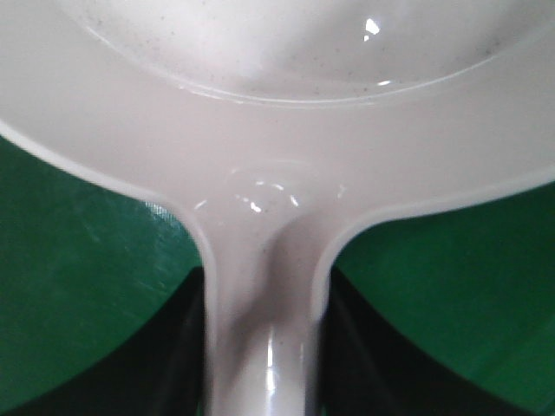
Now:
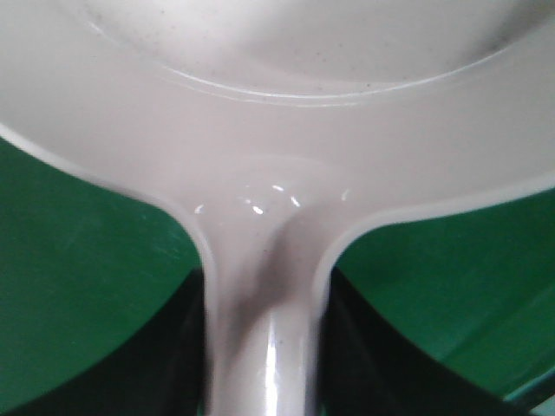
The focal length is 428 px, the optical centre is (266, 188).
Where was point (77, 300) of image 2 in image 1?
[50, 345]
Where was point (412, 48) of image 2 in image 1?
[409, 47]
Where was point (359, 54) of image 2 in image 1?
[355, 54]
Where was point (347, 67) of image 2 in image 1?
[343, 68]
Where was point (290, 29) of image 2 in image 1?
[283, 32]
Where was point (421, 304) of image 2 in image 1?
[431, 329]
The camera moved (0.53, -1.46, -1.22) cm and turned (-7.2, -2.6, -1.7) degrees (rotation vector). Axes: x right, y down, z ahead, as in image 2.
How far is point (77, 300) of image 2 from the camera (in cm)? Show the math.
Same point in image 1: (50, 345)
Lens distortion: small
Corrected for the turn = (50, 345) rotated by (7.2, 2.6, 1.7) degrees = (77, 278)
Shift in y = 278 - 300 = -22 px
Pixels from centre = 278 - 188 = 90 px
Depth = (focal length * move down - pixels from centre * move ahead) / shift = (428 * (-1.46) - 90 * (-1.22)) / (-22) = (-624.88 - (-109.8)) / (-22) = -515.08 / (-22) = 23.4 cm
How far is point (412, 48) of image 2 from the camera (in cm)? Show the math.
Same point in image 1: (409, 47)
Lens distortion: small
Corrected for the turn = (409, 47) rotated by (7.2, 2.6, 1.7) degrees = (444, -14)
Shift in y = -14 - 48 = -62 px
Pixels from centre = -14 - 188 = -202 px
Depth = (focal length * move down - pixels from centre * move ahead) / shift = (428 * (-1.46) - (-202) * (-1.22)) / (-62) = (-624.88 - 246.44) / (-62) = -871.32 / (-62) = 14.1 cm
